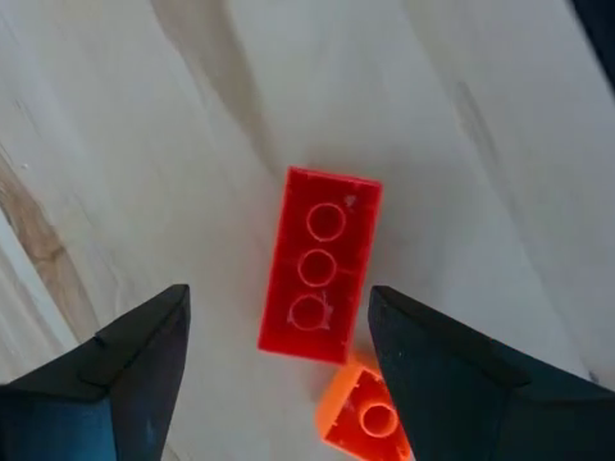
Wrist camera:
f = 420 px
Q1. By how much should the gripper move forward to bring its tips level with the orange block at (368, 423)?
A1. 17 mm

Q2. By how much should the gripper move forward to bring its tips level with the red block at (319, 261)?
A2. 31 mm

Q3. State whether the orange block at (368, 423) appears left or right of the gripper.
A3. right

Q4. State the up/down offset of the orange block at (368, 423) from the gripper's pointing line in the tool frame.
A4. 56 mm down

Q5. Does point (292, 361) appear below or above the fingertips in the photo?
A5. below

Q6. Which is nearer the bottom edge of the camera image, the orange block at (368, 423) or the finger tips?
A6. the orange block at (368, 423)

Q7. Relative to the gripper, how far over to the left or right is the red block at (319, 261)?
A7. 13 mm right

